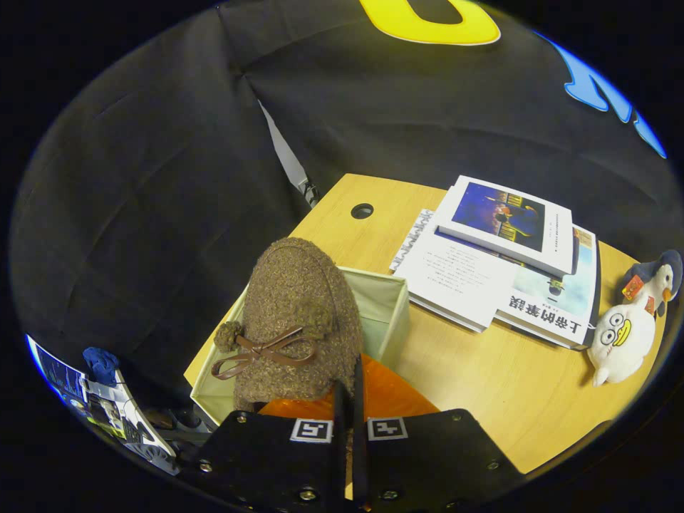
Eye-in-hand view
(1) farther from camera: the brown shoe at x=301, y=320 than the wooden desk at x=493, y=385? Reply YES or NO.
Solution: NO
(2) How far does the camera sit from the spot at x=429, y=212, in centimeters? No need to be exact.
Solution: 47 cm
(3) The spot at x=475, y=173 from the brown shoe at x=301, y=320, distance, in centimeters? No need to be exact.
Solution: 58 cm
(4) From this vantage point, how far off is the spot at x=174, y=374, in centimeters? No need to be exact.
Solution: 73 cm
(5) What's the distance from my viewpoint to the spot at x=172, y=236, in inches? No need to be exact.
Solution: 25 in
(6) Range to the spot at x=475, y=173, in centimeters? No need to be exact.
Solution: 49 cm
